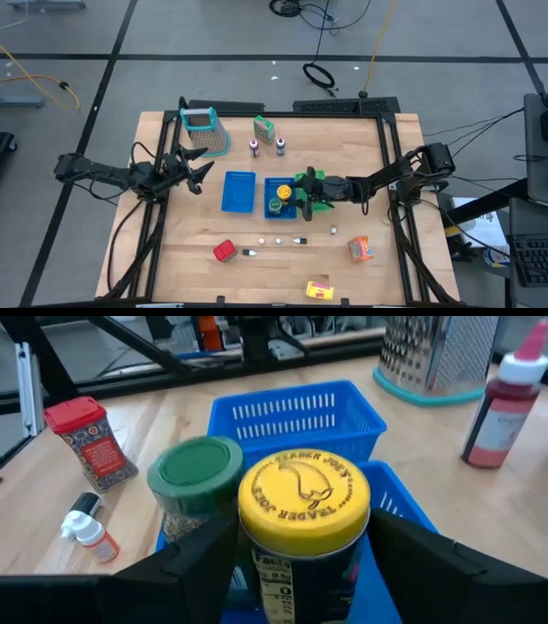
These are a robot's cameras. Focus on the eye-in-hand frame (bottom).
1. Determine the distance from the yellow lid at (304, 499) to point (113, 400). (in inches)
approximately 20.8 inches
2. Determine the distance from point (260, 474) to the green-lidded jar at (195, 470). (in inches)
approximately 1.3 inches
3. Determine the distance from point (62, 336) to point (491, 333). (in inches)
approximately 191.8 inches
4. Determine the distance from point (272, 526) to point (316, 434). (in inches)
approximately 9.9 inches
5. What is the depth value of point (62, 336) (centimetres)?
approximately 367.3 centimetres
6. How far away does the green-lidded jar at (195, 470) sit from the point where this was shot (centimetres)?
approximately 12.2 centimetres
